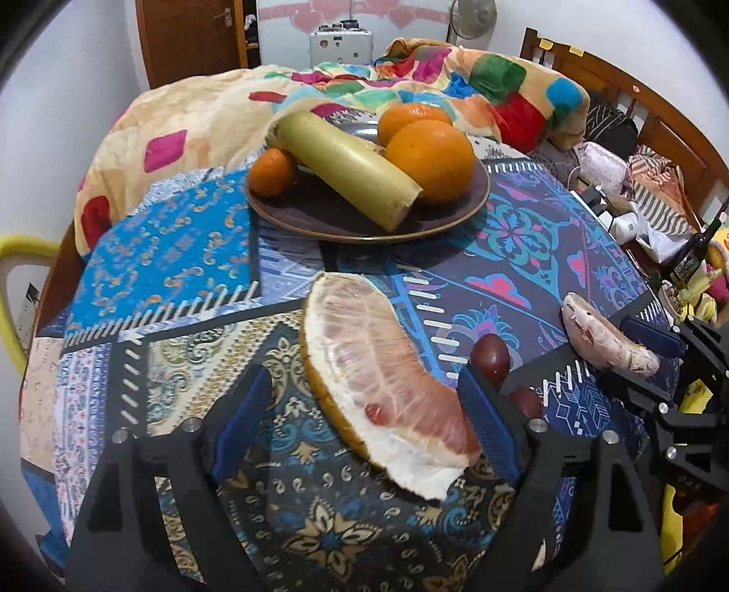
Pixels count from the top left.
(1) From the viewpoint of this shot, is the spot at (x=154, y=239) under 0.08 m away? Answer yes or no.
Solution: no
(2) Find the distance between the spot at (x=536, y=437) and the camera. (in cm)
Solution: 6.2 cm from the camera.
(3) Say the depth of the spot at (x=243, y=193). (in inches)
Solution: Close to 8.2 in.
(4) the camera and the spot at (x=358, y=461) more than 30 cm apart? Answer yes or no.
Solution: no
